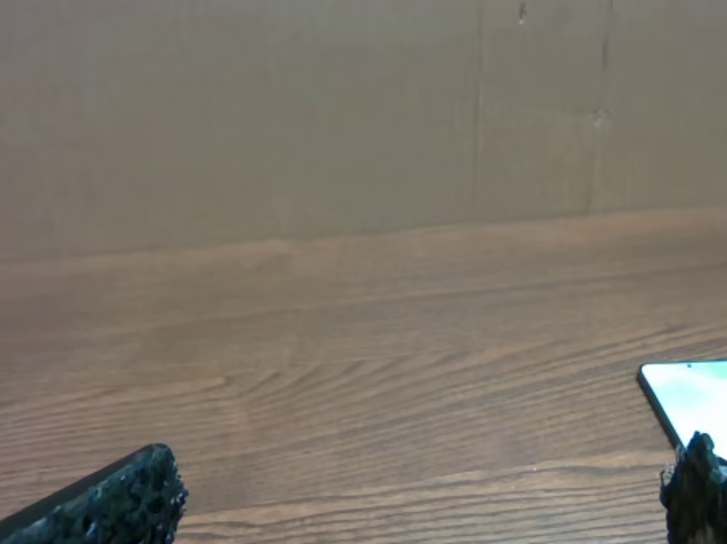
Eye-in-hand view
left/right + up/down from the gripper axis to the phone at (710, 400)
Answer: Right 18.3 centimeters; down 14.5 centimeters
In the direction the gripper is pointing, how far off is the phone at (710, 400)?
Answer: About 20.7 centimeters
